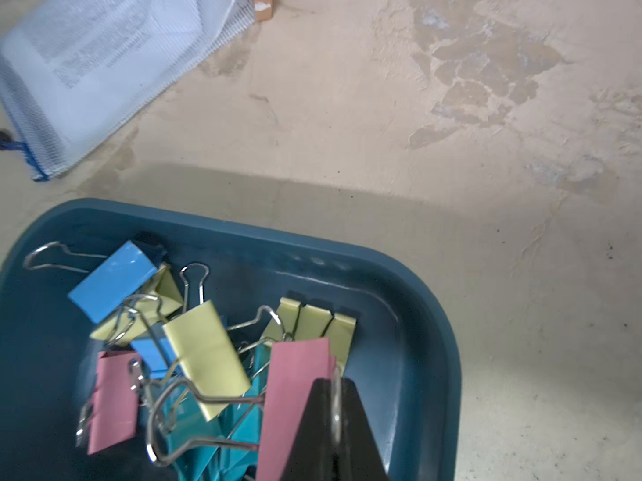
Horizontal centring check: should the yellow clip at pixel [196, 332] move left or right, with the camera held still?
right
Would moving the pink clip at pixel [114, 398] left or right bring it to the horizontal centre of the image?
right
